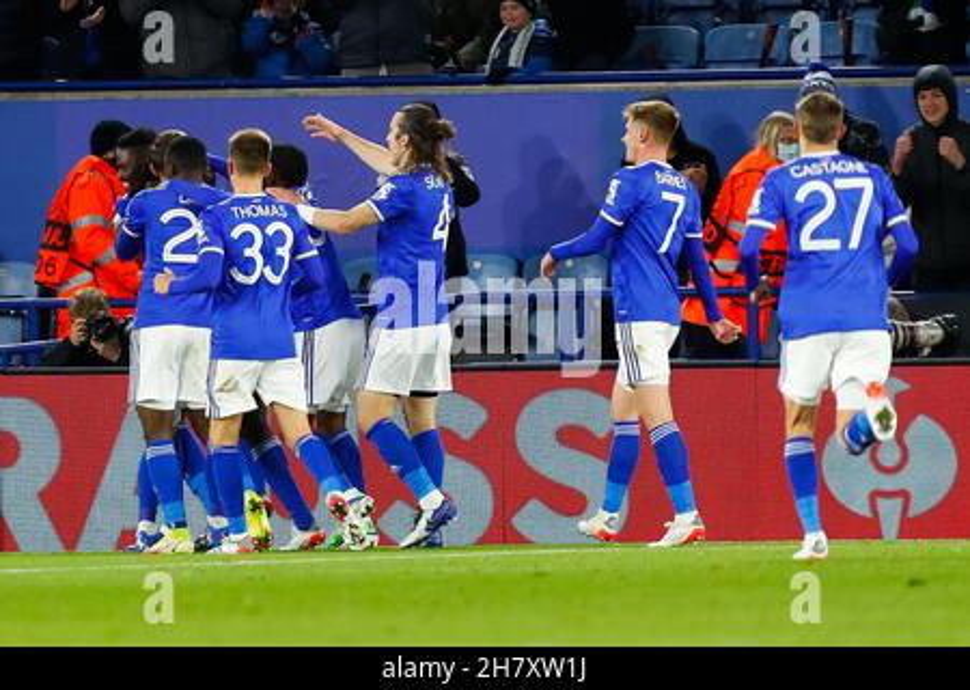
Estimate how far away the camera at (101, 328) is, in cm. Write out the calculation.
Endpoints: (87, 329), (120, 329)
Actual size ≈ 19.6 cm
Apparent size = 120 − 87 = 33 px
Focal length ≈ 2860 px
Distance = focal length × actual size / apparent size = 2860 × 19.6 / 33 = 1698.7 cm
